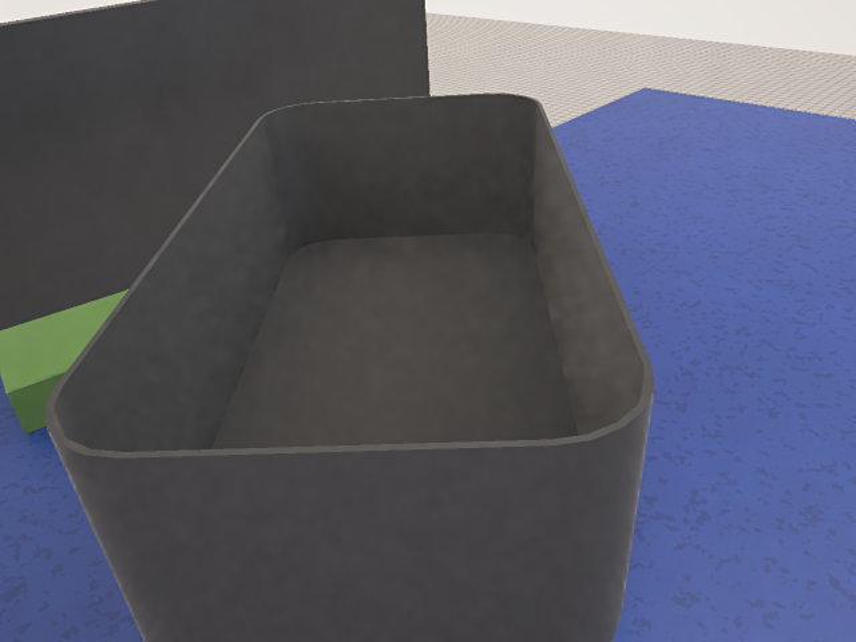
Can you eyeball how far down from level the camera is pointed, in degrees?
32
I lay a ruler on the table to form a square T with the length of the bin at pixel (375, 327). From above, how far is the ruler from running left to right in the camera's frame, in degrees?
3
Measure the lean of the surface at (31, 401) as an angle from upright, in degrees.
0
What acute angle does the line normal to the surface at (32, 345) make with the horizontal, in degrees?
90
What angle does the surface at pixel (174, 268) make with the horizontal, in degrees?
90
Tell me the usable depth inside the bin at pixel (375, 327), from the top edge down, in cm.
9.2
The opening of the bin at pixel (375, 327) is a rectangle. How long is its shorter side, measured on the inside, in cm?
15.9
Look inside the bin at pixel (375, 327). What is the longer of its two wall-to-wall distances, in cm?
30.7
